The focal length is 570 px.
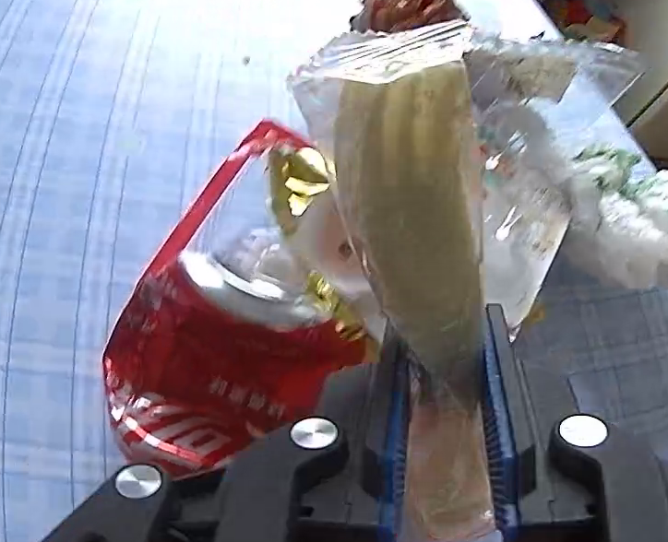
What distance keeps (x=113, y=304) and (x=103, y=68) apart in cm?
16.4

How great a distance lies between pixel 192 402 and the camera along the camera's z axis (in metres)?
0.227

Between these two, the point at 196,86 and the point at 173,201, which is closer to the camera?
the point at 173,201

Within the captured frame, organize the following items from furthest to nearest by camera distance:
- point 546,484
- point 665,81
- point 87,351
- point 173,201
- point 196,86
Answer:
point 665,81, point 196,86, point 173,201, point 87,351, point 546,484

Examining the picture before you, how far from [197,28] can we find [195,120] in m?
0.088

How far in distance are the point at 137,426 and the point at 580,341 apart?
0.920 ft

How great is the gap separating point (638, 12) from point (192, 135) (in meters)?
1.732

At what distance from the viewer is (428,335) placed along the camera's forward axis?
9.3cm

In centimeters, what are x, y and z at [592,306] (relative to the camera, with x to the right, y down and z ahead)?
(17.8, 2.9, 36.9)

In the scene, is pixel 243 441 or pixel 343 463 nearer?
pixel 343 463

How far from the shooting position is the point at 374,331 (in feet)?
0.792

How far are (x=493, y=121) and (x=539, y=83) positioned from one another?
0.044 meters

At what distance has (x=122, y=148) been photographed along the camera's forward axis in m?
0.321

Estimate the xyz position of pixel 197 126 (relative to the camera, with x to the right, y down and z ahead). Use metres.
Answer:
(-0.088, -0.088, 0.345)

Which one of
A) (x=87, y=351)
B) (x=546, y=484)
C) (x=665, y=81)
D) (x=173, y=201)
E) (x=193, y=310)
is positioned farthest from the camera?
(x=665, y=81)

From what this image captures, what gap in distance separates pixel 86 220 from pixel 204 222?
8.3 cm

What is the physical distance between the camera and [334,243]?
242mm

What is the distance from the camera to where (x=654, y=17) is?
144.6 cm

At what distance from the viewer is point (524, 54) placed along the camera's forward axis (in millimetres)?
309

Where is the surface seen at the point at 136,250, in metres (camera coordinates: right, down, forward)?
(-0.108, -0.008, 0.298)

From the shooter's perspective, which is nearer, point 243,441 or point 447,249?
point 447,249

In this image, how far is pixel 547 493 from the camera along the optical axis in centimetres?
6.7

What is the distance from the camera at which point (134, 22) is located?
1.201 feet
